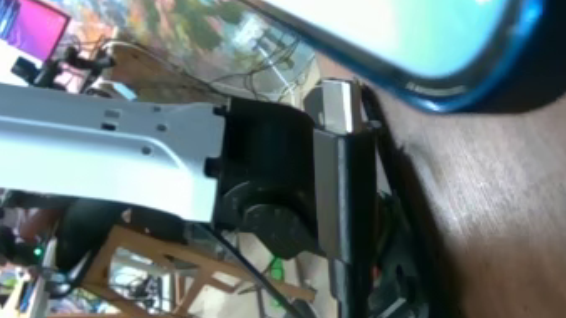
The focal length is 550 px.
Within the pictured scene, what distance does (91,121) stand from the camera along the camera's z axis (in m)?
0.342

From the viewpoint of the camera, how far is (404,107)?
1.664ft

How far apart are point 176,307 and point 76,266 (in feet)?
1.880

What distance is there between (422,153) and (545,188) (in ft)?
0.436

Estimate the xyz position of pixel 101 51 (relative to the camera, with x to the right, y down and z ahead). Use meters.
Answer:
(-0.795, -0.482, 2.569)

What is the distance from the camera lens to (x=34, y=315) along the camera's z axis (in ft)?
4.818

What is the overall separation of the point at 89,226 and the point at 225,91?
4.560 feet

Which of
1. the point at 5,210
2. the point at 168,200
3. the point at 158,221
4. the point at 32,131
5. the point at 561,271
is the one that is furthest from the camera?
the point at 158,221

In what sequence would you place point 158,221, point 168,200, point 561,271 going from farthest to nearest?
point 158,221 > point 168,200 > point 561,271

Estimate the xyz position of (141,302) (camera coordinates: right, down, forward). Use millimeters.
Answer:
(-642, 666, 2640)

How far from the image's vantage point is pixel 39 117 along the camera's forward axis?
13.24 inches

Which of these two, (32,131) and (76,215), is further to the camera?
(76,215)

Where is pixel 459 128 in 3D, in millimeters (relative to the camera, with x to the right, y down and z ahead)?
(145, -25, 429)

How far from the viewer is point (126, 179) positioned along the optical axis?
349mm

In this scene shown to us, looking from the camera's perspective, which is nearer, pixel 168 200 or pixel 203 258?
pixel 168 200

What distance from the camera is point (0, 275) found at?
1603 mm

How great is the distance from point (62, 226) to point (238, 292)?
3.000ft

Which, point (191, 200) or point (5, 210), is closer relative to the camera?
point (191, 200)

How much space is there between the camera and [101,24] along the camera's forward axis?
2.680 m

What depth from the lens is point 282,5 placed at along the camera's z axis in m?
0.059

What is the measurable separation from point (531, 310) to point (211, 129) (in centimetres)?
22.6

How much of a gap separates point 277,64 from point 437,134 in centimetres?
238.5

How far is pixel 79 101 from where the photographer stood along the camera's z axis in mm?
353
